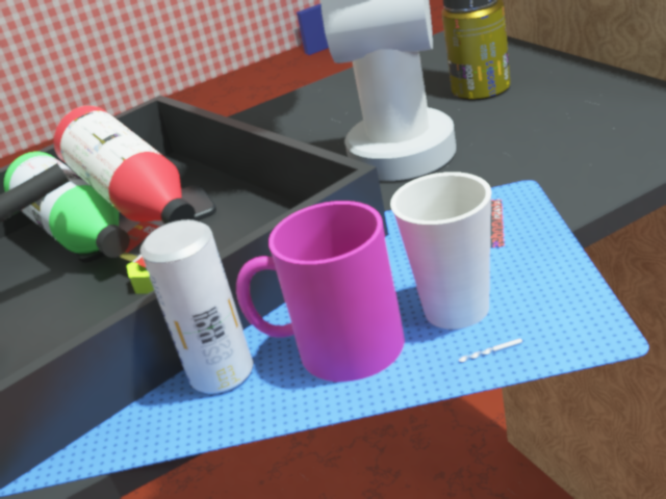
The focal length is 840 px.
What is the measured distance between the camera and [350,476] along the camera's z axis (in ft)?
5.857

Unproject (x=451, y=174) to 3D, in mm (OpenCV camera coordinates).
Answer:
(94, -60, 671)

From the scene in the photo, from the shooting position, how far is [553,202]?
812 mm

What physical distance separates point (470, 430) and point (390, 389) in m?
1.254

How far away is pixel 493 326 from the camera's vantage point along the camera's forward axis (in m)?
0.671

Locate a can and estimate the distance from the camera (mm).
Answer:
[198, 306], 620 mm

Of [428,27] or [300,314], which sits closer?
[300,314]

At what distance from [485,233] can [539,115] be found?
387 mm

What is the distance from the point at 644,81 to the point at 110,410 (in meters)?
0.715

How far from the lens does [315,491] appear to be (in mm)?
1770

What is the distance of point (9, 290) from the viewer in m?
0.865

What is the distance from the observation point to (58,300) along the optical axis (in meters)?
0.829

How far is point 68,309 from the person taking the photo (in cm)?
81.3

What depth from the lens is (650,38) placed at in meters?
0.981

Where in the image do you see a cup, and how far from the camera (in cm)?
(447, 245), 62.5 cm

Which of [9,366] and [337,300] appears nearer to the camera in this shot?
[337,300]

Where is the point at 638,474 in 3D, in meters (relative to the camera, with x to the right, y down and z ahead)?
(0.505, 0.372, 1.394)

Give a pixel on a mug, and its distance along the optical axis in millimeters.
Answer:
(332, 292), 605 millimeters

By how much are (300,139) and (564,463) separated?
91.2cm

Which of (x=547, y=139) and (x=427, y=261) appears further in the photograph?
(x=547, y=139)
